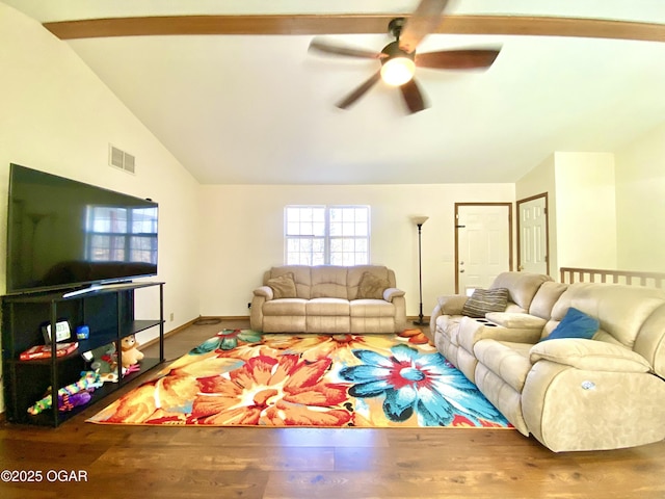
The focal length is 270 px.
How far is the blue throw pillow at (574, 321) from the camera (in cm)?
182.9
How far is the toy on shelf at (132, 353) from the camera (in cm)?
252.3
